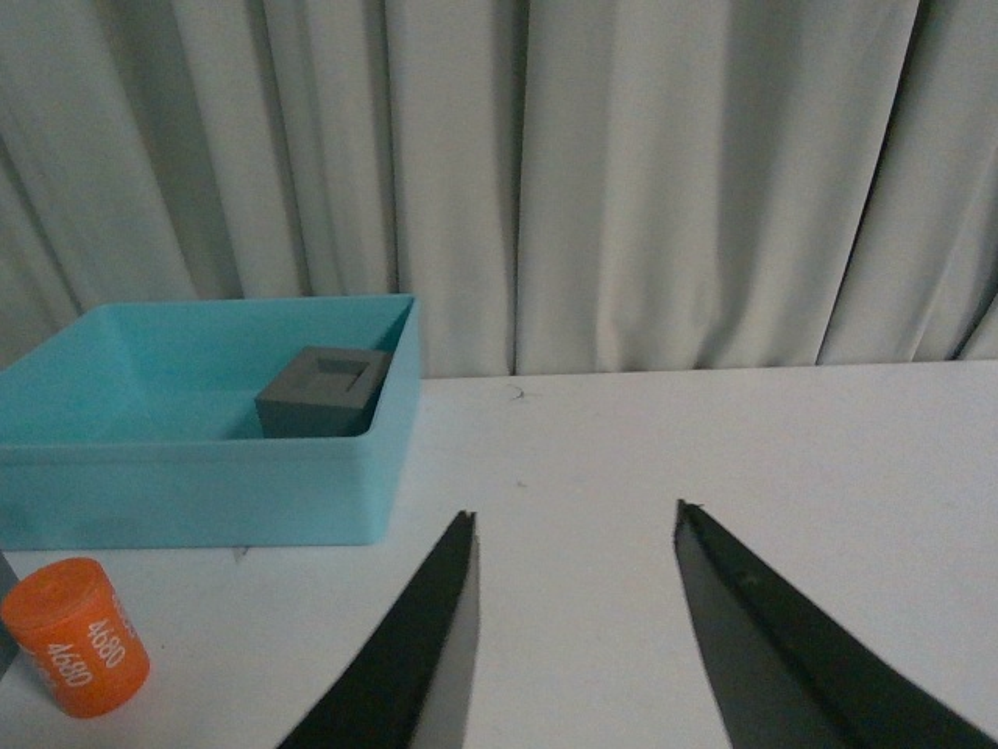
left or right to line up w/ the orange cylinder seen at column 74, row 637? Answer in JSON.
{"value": "left"}

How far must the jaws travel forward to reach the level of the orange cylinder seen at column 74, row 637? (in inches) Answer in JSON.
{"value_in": 5.4}

